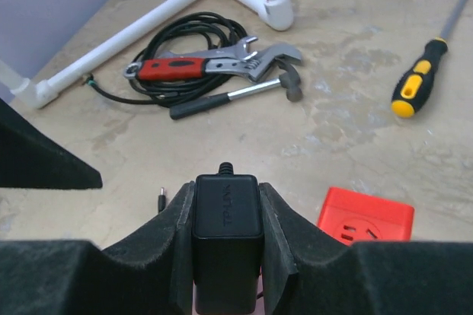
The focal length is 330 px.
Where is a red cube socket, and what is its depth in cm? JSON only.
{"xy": [361, 216], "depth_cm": 22.5}
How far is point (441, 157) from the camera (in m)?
0.287
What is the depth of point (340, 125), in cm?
33.9
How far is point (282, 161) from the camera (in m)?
0.338
